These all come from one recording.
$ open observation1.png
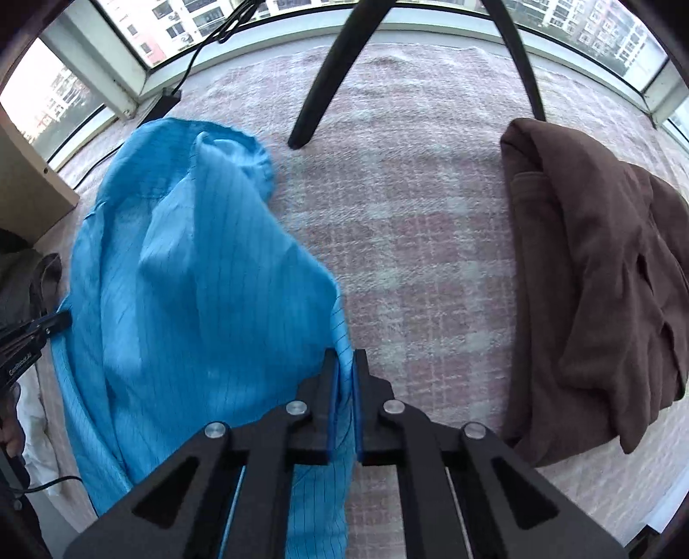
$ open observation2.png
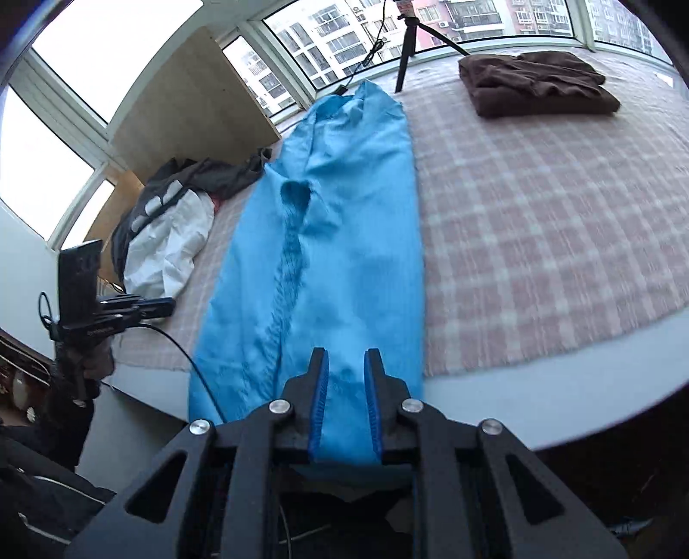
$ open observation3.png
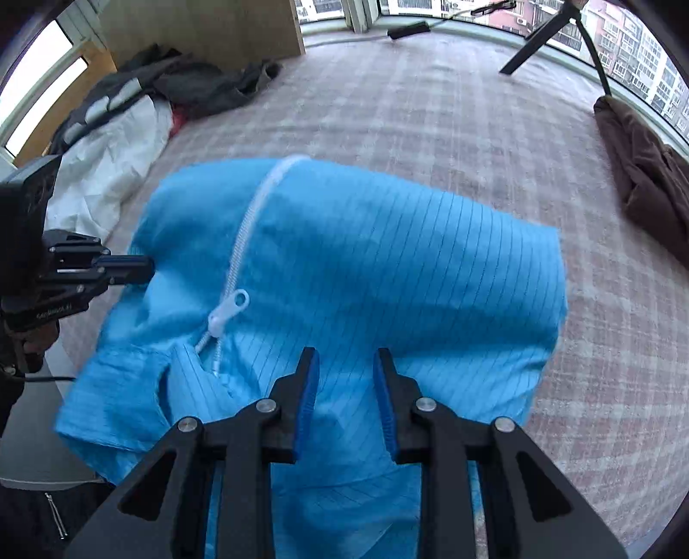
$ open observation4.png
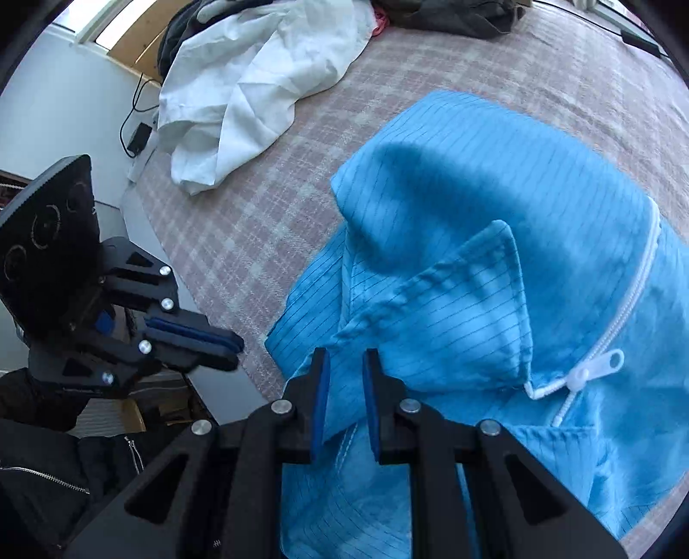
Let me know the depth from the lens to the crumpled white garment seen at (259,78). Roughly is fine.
180 millimetres
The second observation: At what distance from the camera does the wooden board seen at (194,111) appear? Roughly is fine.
473 millimetres
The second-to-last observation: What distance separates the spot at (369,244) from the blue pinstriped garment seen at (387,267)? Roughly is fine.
14 millimetres
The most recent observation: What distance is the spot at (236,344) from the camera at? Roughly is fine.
116 millimetres
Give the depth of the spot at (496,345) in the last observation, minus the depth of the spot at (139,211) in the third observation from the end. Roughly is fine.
-384 millimetres
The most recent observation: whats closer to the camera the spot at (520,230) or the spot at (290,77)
the spot at (520,230)
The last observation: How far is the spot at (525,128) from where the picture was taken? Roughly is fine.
85 millimetres
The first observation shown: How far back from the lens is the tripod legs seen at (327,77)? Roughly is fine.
117 millimetres
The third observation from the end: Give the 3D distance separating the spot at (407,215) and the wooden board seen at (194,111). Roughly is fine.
609 millimetres
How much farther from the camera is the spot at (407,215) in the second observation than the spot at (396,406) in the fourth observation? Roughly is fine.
180 millimetres
